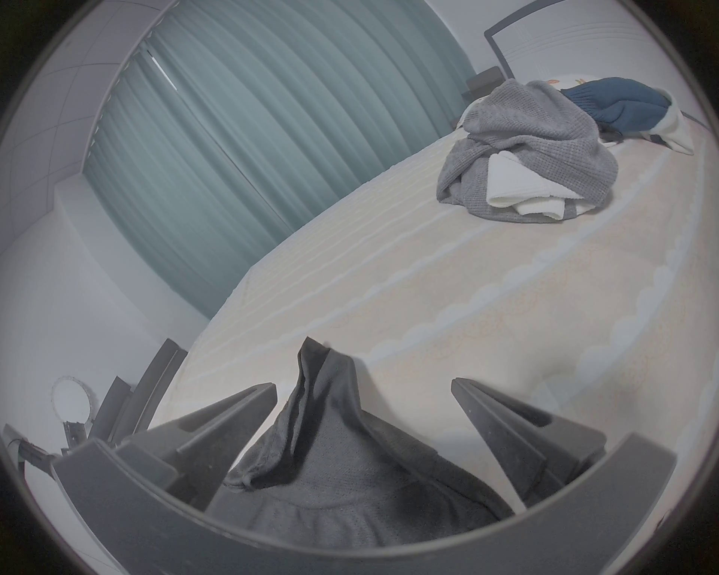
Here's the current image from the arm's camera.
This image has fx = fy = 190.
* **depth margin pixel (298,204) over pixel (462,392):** 1121 millimeters.
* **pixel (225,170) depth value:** 1035 millimeters.
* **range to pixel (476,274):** 146 millimeters.
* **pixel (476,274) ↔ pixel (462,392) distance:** 102 millimeters.
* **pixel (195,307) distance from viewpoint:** 1895 millimeters.
